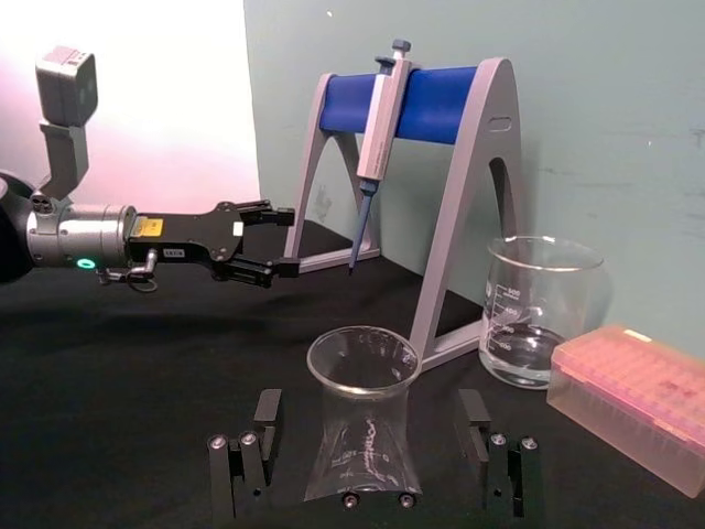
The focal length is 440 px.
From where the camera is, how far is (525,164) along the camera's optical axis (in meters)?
0.450

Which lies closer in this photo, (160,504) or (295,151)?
(160,504)

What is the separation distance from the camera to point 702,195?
324mm

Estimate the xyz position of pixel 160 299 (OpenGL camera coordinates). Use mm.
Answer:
(-242, -44, -551)

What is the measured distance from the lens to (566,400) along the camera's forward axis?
0.349 metres

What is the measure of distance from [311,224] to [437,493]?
2.151 ft

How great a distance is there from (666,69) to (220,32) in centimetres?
92.6

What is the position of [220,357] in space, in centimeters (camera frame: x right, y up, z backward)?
(-12.8, -9.2, -43.0)

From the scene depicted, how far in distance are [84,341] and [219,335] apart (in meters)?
0.143

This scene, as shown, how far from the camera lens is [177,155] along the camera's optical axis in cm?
102.0

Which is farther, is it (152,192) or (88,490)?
(152,192)

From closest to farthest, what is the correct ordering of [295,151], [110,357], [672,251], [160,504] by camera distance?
[160,504] < [672,251] < [110,357] < [295,151]

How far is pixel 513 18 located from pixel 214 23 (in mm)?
774

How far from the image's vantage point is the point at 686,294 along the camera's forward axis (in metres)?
0.346

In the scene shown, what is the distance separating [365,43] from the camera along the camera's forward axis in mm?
642

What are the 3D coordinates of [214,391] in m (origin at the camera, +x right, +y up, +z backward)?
(-0.119, -0.112, -0.381)

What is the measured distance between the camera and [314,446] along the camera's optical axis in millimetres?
319

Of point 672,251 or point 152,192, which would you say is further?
point 152,192

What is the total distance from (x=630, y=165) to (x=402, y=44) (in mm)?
233

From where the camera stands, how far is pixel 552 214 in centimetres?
43.5

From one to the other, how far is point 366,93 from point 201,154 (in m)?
0.671

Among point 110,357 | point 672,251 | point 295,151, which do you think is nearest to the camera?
point 672,251

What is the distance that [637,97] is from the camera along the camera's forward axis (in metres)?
0.348
